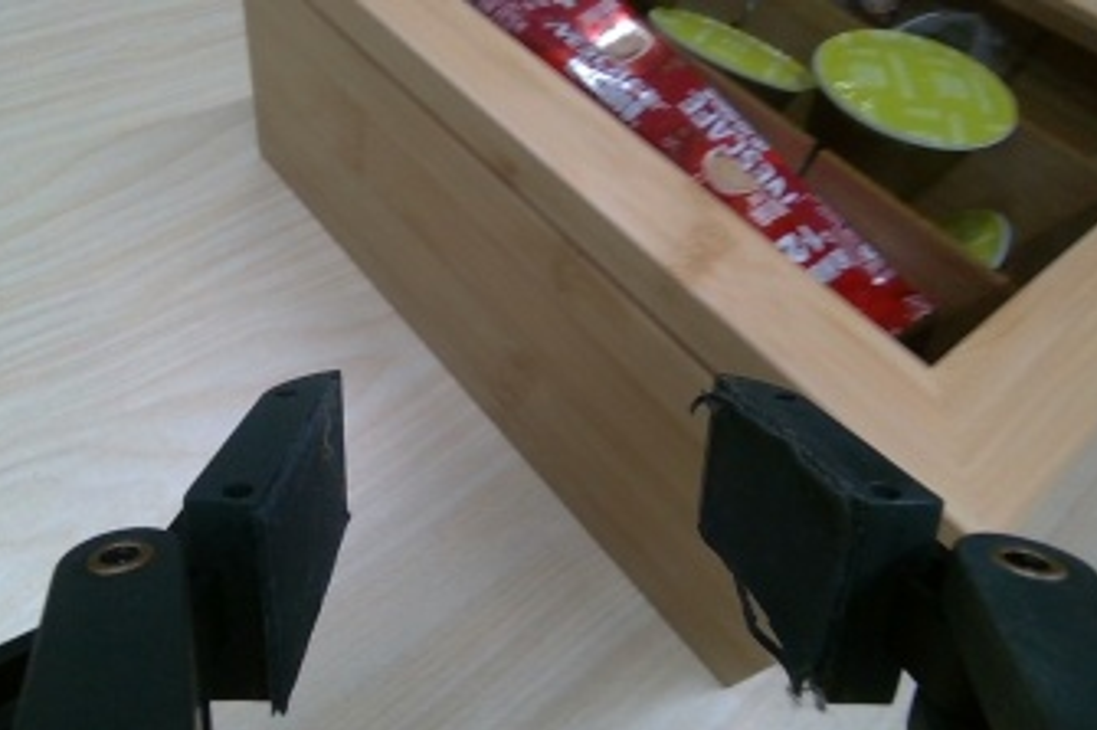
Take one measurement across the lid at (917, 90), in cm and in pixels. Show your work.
Physical size ≈ 5.3 cm
Edges: (818, 57), (1013, 122)
Size in the image = √((1013 - 818)² + (122 - 57)²) = 206 px
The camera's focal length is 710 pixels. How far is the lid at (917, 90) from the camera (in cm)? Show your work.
Depth = focal length × physical size / size in the image = 710 × 5.3 / 206 = 18.3 cm
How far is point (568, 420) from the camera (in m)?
0.175
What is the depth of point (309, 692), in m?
0.159
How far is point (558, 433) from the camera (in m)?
0.181
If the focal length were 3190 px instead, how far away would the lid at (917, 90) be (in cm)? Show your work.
Depth = focal length × physical size / size in the image = 3190 × 5.3 / 206 = 82.1 cm
